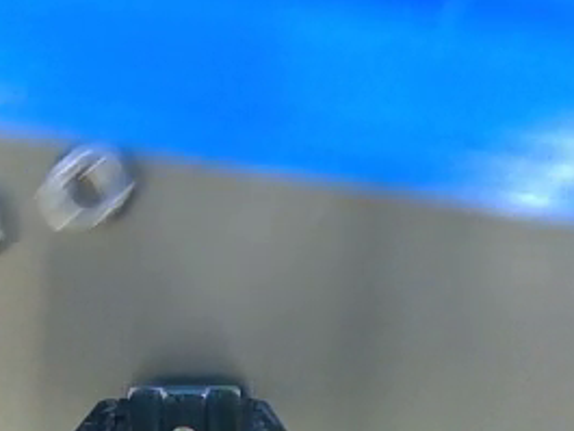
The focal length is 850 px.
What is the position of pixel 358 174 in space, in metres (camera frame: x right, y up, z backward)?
(0.012, 0.007, -0.147)

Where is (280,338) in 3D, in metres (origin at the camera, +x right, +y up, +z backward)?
(-0.001, -0.022, -0.153)

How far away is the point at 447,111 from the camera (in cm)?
14.8

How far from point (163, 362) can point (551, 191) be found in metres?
0.07

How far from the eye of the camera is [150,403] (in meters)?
0.14

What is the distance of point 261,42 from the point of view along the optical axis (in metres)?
0.15

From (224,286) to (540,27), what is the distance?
69mm

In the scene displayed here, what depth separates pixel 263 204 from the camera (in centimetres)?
15.4

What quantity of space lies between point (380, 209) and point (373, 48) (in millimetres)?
28

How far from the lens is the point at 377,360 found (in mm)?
155

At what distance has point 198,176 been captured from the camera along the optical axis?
15.3cm

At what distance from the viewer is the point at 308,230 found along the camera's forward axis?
15.5 cm

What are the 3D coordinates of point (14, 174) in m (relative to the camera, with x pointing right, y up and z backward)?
(-0.050, 0.008, -0.151)

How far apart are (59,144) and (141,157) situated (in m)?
0.01

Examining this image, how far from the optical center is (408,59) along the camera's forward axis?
149 millimetres

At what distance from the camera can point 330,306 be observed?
0.506ft
